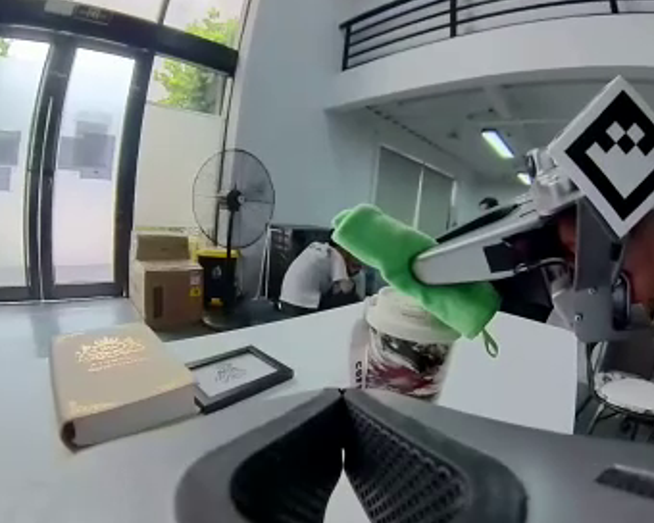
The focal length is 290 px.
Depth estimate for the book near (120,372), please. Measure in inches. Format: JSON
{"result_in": 11.9}
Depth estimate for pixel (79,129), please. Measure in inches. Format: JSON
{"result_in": 78.7}
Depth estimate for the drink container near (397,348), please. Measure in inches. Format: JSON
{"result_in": 9.1}
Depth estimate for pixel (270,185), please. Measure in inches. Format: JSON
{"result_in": 92.4}
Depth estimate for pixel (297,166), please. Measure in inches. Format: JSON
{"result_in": 131.3}
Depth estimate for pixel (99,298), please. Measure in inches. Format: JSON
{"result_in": 94.3}
